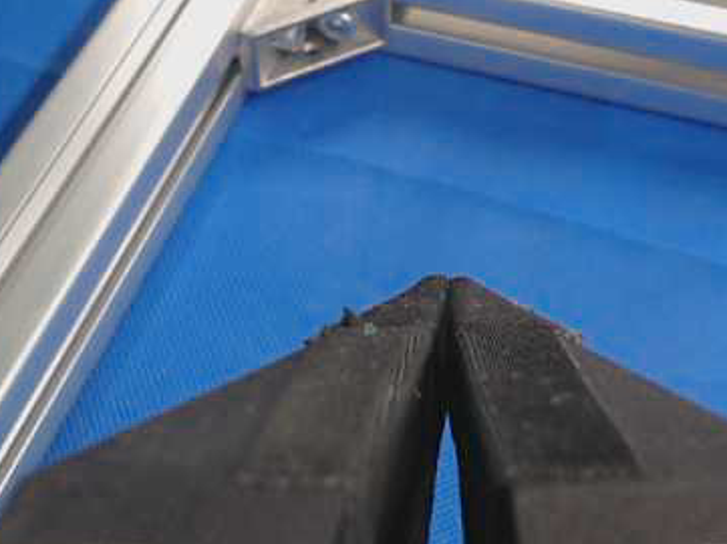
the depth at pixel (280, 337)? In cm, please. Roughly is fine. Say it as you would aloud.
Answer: twenty-eight centimetres
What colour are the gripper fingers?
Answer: They're black.
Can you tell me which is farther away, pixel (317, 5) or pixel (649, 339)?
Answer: pixel (317, 5)
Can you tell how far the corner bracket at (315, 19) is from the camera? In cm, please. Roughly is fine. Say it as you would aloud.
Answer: thirty-two centimetres
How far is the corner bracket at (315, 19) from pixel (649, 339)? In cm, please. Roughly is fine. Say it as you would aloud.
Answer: eleven centimetres
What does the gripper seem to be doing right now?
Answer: It looks idle, with its fingertips together and nothing visibly held.
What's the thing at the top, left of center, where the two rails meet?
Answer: It's a metal corner bracket with bolts in it.
